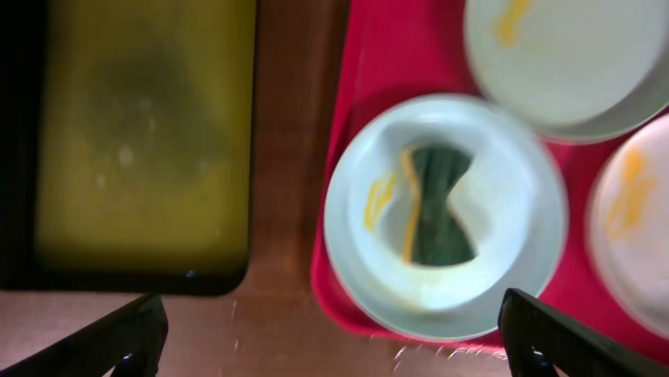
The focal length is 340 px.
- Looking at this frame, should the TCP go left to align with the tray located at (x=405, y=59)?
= No
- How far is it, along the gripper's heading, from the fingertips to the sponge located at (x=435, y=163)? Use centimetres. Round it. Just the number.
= 16
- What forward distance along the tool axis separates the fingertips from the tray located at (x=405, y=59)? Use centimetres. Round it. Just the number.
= 23
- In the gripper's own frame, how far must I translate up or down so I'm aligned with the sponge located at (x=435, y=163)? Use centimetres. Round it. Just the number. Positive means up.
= -2
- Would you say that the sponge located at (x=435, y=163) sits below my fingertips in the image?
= No
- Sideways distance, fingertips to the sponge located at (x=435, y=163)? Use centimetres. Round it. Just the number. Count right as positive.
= 7
